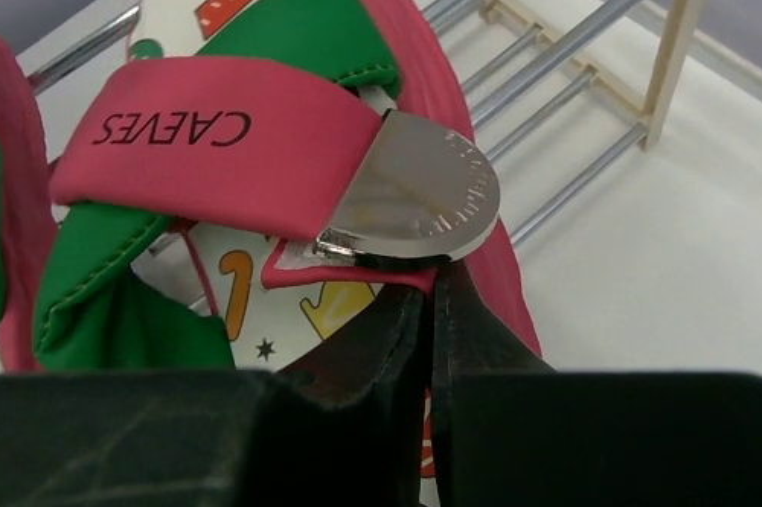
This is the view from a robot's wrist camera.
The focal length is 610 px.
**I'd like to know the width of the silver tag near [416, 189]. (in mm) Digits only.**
32

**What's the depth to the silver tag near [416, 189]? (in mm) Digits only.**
131

